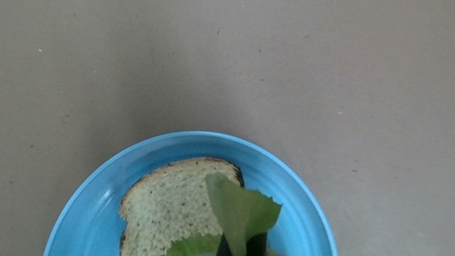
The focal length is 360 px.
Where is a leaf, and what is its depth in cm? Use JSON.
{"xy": [246, 212], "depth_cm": 14.9}
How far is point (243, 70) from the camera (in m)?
0.292
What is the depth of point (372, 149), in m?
0.278
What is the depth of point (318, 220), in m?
0.241
